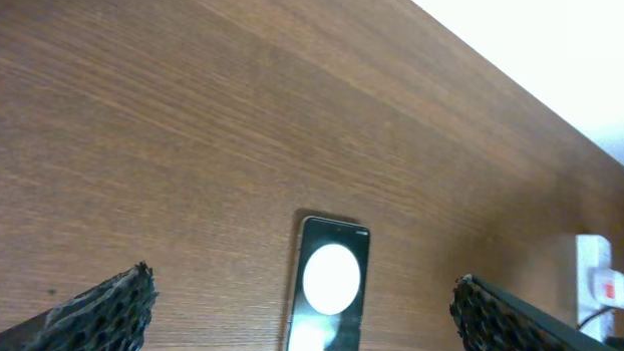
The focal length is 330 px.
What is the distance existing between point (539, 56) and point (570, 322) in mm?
390

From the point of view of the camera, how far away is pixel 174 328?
213 millimetres

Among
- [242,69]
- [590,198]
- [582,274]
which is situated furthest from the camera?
[590,198]

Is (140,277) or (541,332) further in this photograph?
(140,277)

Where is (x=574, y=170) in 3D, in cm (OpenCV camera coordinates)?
(45.9, -0.8, 56.6)

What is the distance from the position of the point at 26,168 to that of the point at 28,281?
64 millimetres

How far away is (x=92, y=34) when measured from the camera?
212mm

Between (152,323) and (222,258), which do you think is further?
(222,258)

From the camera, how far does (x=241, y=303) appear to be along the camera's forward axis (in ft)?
0.78

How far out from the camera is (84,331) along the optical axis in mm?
66

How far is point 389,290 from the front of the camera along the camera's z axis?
1.022 feet

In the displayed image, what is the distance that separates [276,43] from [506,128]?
362 mm

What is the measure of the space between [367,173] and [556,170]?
1.332ft

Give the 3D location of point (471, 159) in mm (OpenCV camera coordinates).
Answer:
(200, -20, 409)

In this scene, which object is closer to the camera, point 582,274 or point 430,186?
point 430,186

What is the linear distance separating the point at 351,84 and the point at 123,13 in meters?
0.20

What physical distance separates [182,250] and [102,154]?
80 millimetres

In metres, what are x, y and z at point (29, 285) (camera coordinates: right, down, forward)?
(-0.158, 0.061, 0.179)

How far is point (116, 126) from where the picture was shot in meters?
0.21

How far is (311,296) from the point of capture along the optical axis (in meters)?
0.26

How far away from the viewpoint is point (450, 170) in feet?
1.26

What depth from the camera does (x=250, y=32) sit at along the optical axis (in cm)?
27.2

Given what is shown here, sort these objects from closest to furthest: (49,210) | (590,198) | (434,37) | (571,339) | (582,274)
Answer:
1. (571,339)
2. (49,210)
3. (434,37)
4. (582,274)
5. (590,198)
